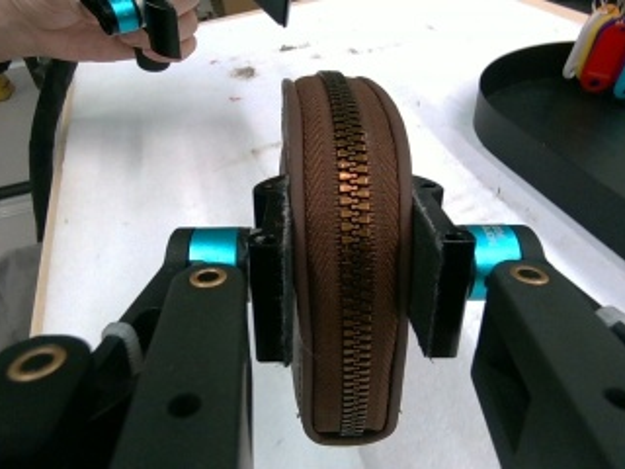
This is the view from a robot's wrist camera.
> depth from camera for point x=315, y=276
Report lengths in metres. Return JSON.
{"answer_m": 0.092}
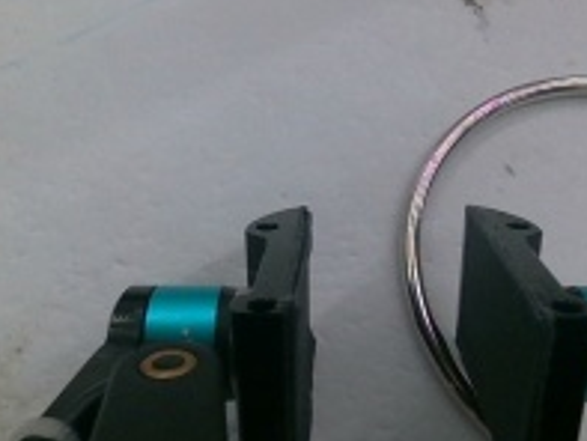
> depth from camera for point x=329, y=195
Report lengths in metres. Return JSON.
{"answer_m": 0.122}
